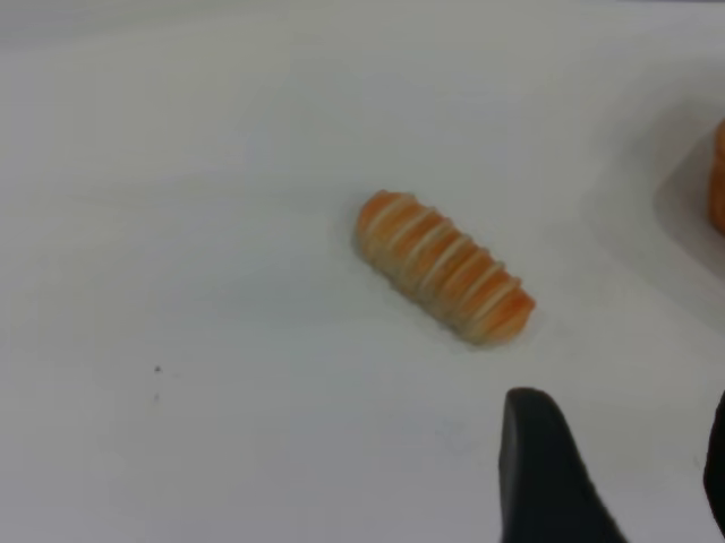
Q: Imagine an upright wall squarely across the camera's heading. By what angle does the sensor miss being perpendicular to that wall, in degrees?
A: 27 degrees
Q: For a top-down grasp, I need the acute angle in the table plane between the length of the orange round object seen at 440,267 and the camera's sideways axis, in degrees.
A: 44 degrees
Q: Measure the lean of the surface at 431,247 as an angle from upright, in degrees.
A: 84 degrees
